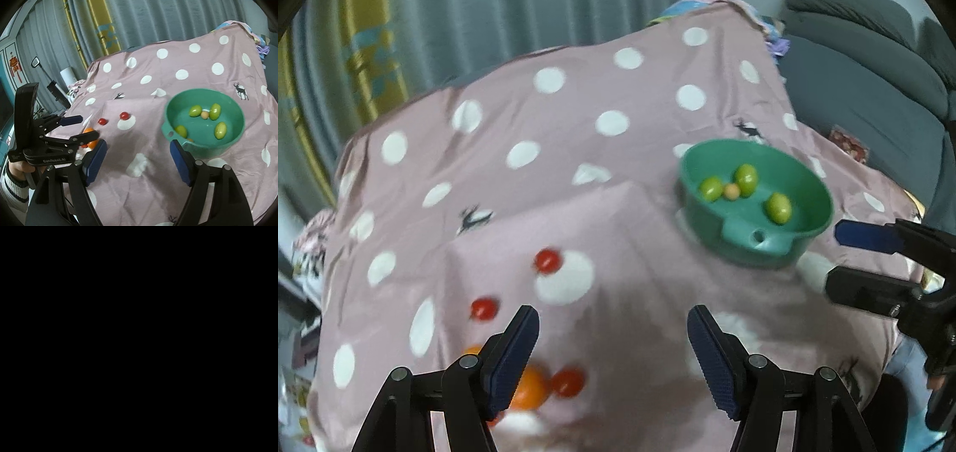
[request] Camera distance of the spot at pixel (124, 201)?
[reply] 6.3 inches
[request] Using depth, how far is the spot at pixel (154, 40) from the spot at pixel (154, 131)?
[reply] 37.2 inches
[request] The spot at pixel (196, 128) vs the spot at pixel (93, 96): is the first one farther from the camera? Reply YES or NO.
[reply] NO
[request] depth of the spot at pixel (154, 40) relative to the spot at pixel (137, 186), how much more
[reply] 26.0 inches
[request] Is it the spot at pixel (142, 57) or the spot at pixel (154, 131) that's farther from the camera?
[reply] the spot at pixel (142, 57)
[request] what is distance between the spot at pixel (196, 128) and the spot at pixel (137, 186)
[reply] 8.5 inches
